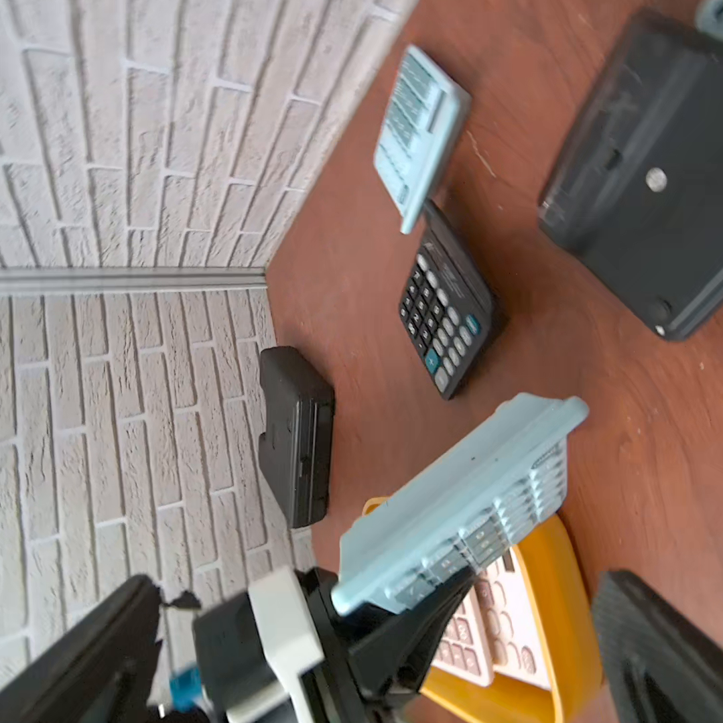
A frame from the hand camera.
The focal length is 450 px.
Q1. How far is the shallow yellow plastic storage box @ 522,715 from the end of the gripper fingers?
Options: 151 mm | 502 mm | 336 mm | 225 mm
A1. 336 mm

Q2. How far forward until the jaws are level with the black calculator @ 451,315?
Options: 306 mm | 1357 mm | 145 mm | 644 mm
A2. 306 mm

Q3. Would the gripper have to move left or right to meet the black calculator @ 451,315?
Options: left | right
A3. right

